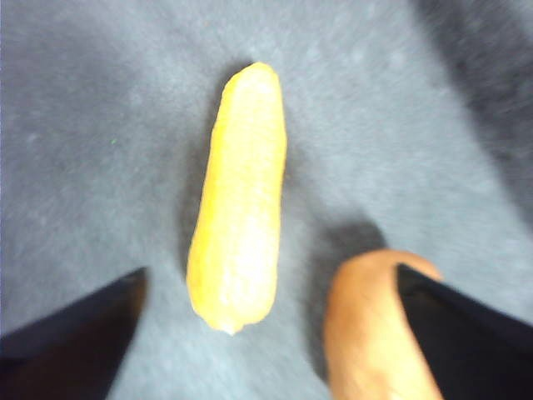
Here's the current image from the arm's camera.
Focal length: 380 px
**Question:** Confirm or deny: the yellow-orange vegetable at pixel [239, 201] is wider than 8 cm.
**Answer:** nope

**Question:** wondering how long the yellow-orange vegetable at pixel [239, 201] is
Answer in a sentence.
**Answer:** My estimate is 13.4 cm.

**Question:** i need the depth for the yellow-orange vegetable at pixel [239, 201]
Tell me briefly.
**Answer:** Maybe 17.7 cm.

